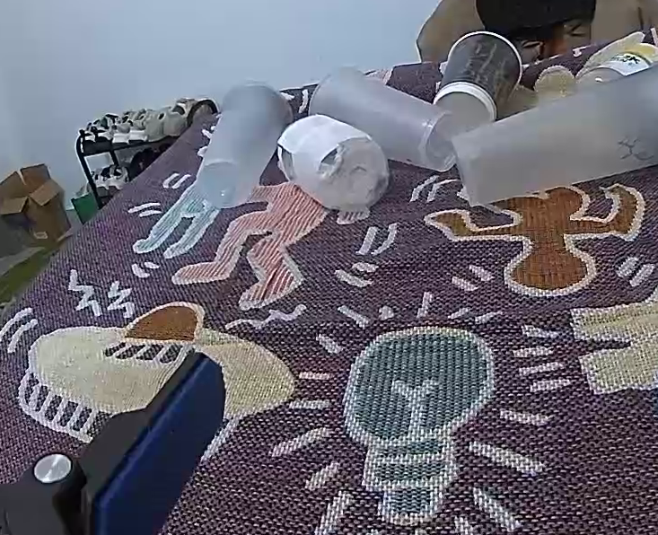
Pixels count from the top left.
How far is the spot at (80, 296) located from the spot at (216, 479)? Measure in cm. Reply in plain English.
The distance separating the spot at (80, 296) and the spot at (216, 479) is roughly 25.8 centimetres.
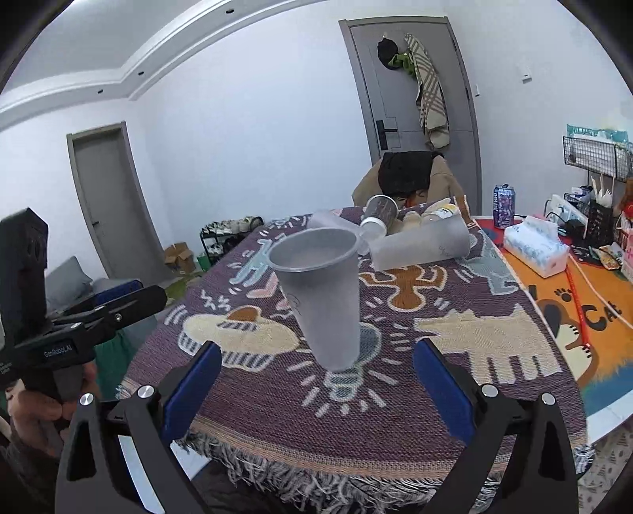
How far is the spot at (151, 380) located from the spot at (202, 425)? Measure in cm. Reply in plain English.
The distance separating the spot at (151, 380) and the spot at (202, 425) is roughly 14.0 centimetres.
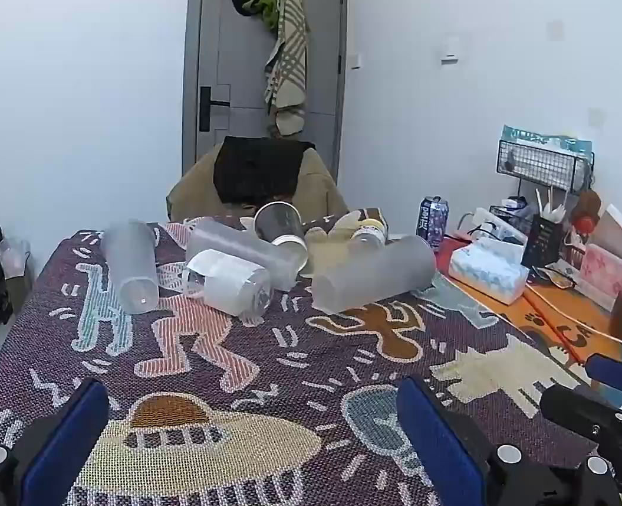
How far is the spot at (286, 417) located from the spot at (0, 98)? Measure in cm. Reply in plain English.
The distance separating the spot at (286, 417) and the spot at (0, 98) is roughly 199.1 centimetres.
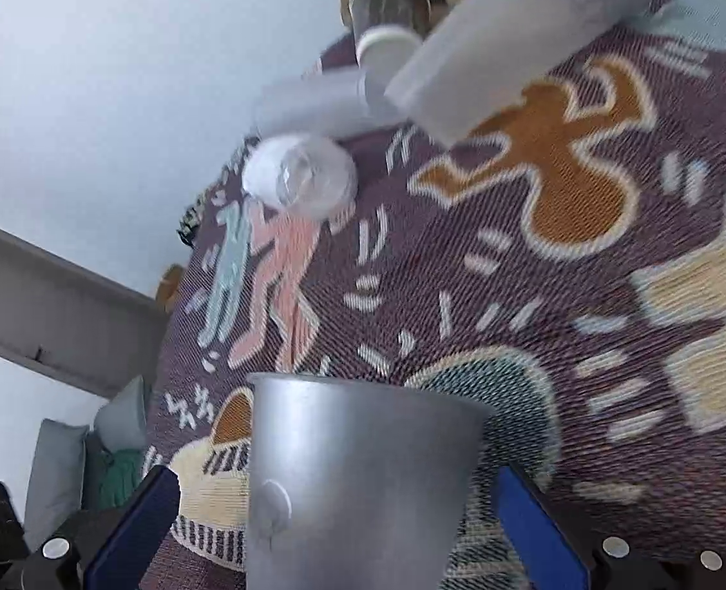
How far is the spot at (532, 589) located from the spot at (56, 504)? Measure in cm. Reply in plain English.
The distance separating the spot at (532, 589) and the spot at (56, 504) is roughly 213.4 centimetres.
